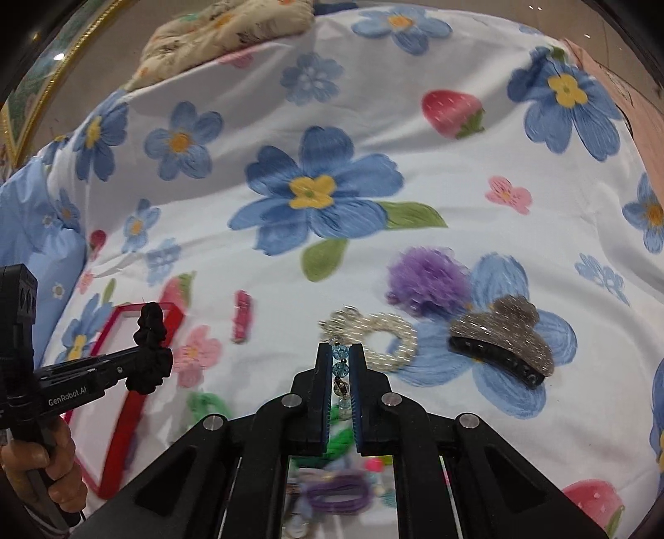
**I'd like to know the distance between the surface at (x=489, y=163) and the surface at (x=379, y=215). Measure in millimetres.**
It comes to 222 mm.

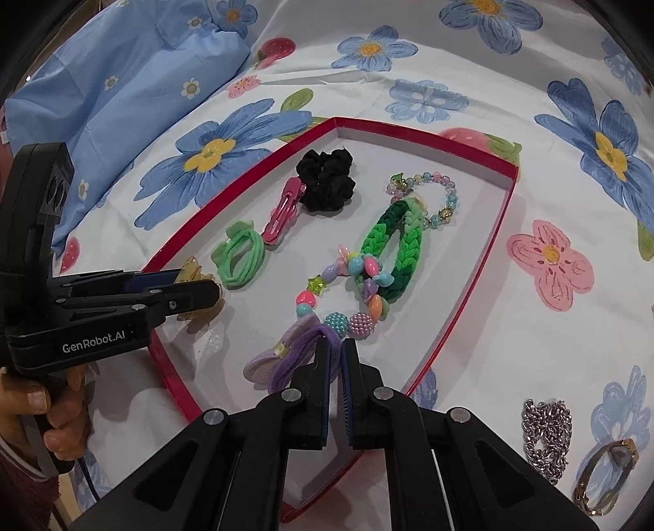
**I'd like to know the distance between the surface at (x=312, y=469) and the surface at (x=297, y=188). Measure in millimetres.**
It comes to 191 mm.

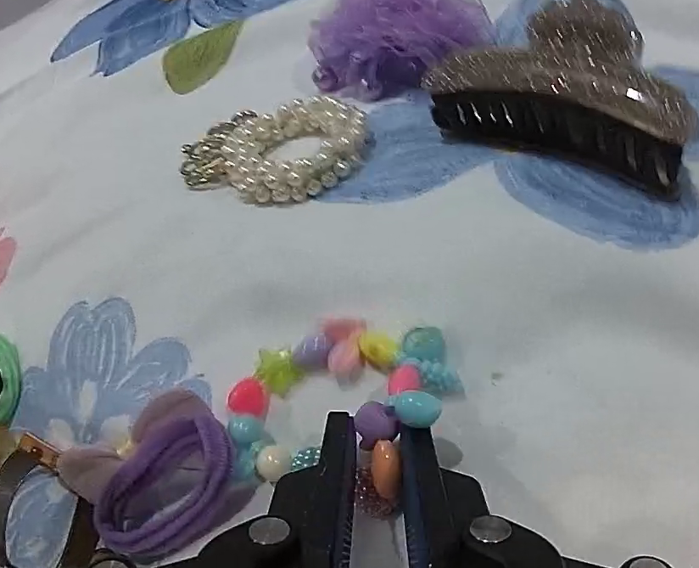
**I'd like to know the distance between the surface at (x=419, y=199) and the surface at (x=0, y=351). Measure in millimetres.**
It comes to 185 mm.

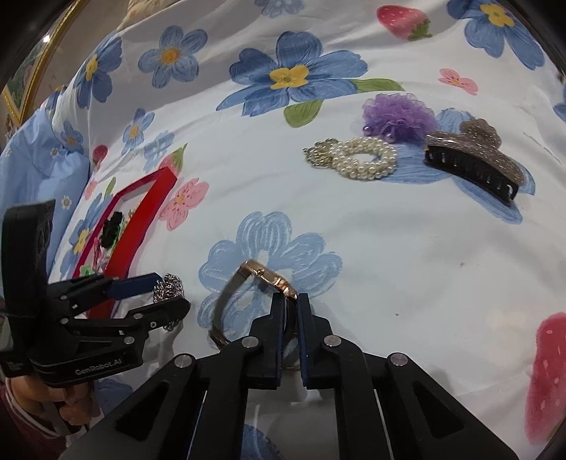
**I'd like to know the distance between the surface at (x=175, y=258) and the surface at (x=353, y=374). Measure in millimetres.**
It comes to 188 mm.

